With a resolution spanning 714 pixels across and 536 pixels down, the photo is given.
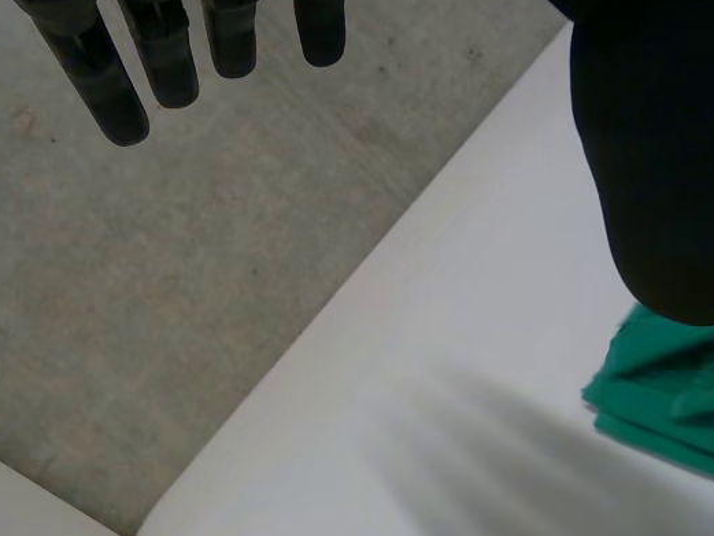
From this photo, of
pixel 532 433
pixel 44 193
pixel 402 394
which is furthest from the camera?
pixel 44 193

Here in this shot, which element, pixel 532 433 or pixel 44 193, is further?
pixel 44 193

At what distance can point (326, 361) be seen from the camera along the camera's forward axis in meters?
0.58

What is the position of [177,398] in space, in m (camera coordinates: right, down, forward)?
(-0.227, 0.165, 0.671)

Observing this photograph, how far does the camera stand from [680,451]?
232 millimetres

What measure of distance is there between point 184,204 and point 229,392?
0.810 feet

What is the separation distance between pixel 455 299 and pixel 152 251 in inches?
15.00

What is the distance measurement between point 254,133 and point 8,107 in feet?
0.90

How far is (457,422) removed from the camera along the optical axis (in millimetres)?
347

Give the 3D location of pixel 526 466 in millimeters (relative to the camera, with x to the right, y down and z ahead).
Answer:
(88, 103, 282)

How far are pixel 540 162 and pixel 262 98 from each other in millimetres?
344

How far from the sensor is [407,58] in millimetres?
716

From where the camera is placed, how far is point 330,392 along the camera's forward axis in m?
0.51

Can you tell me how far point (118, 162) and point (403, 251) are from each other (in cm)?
35.1

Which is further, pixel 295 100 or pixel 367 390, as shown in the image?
pixel 295 100

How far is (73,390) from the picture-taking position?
2.073 ft

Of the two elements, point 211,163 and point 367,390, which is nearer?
point 367,390

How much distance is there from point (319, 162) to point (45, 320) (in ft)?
1.25

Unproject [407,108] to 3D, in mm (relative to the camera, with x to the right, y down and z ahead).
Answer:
(68, -214, 724)

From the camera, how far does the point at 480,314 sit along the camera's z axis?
0.41 metres

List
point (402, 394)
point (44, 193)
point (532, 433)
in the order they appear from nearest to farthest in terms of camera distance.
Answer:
point (532, 433), point (402, 394), point (44, 193)

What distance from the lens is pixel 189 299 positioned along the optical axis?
66.3 centimetres

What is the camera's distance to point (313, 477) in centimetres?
43.0
